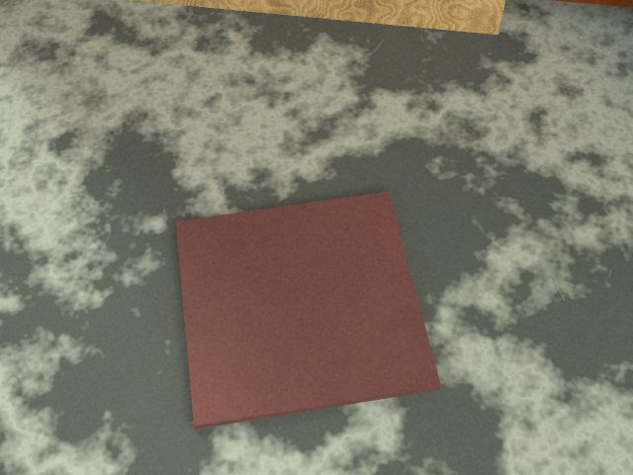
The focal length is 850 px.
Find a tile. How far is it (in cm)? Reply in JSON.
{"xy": [300, 310], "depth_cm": 27.1}
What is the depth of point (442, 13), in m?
0.340
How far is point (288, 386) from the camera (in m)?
0.256
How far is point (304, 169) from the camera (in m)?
0.307
